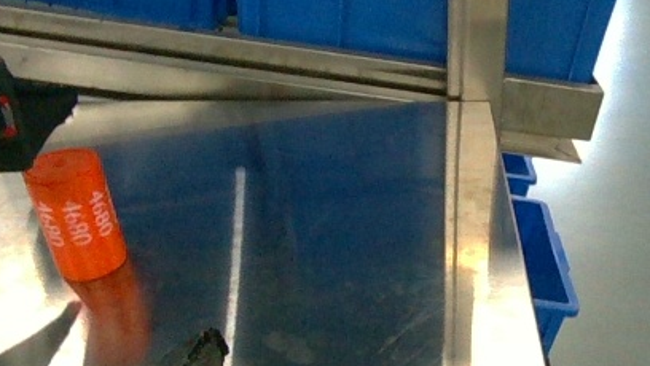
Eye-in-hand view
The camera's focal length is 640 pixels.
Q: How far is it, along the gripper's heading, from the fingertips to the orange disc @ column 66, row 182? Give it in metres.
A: 0.28 m
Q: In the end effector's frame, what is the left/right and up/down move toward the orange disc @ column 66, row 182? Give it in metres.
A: 0.24 m to the left / 0.12 m down
